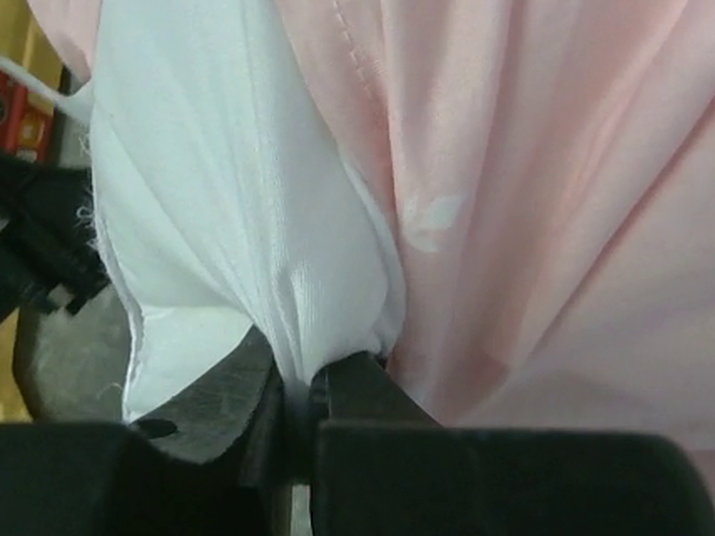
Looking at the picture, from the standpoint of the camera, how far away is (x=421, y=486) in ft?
0.107

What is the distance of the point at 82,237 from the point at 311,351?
0.250 metres

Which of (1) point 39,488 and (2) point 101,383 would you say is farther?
(2) point 101,383

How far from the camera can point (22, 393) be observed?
53.4 centimetres

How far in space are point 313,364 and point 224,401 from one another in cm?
1.7

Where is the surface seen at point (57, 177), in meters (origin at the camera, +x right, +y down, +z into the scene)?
(-0.146, -0.044, 0.312)

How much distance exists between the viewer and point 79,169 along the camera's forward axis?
1.045ft

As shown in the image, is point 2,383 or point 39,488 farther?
point 2,383

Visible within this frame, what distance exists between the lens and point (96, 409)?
50.1cm

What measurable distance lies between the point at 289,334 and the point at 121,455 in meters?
0.067

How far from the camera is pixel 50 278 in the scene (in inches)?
12.04

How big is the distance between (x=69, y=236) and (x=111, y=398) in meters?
0.215

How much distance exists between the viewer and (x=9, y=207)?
0.295 meters

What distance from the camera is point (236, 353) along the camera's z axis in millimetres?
104

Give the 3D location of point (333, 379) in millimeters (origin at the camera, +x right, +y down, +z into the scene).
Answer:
(-4, 16, 94)

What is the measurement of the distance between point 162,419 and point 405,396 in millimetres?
31

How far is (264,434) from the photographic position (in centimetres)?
7.1

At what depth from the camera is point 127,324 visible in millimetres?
469

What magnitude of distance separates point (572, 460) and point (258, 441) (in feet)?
0.058

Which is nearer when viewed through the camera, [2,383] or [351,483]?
[351,483]

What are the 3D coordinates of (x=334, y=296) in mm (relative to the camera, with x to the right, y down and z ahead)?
(-4, 4, 105)
